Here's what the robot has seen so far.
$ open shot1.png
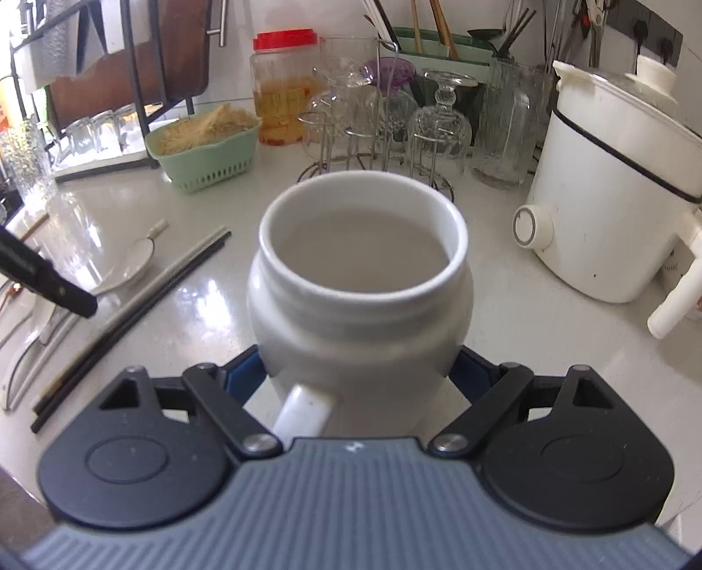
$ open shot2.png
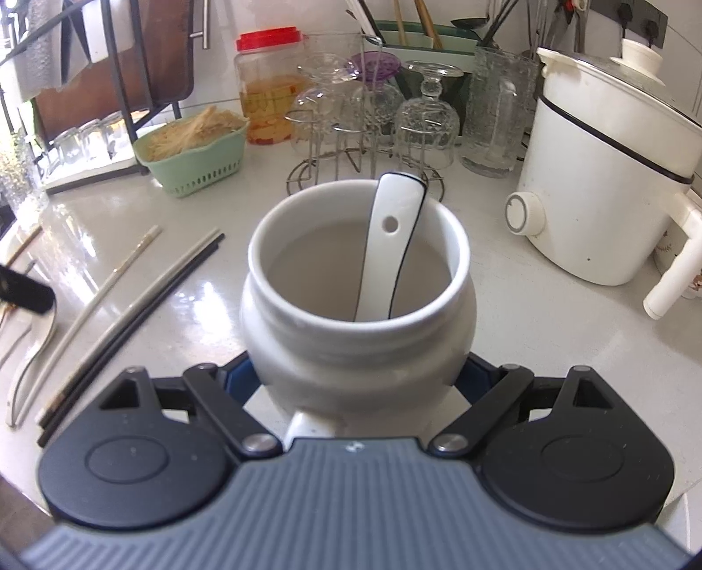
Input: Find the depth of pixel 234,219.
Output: 30.8 centimeters
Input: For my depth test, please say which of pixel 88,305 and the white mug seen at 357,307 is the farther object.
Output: pixel 88,305
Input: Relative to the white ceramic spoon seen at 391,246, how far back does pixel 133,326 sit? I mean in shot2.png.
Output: 10.9 centimeters
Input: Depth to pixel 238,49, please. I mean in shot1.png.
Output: 41.9 centimeters
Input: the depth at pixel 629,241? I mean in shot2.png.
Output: 20.0 centimeters
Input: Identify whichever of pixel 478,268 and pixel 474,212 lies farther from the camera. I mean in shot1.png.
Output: pixel 474,212
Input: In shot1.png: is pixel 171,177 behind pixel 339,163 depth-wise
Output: no
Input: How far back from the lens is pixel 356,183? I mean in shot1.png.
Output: 10.9 centimeters
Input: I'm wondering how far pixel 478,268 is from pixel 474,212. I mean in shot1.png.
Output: 8.8 centimeters
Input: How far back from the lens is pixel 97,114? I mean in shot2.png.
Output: 37.7 centimeters
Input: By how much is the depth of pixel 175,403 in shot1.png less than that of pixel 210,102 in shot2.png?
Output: 40.6 centimeters
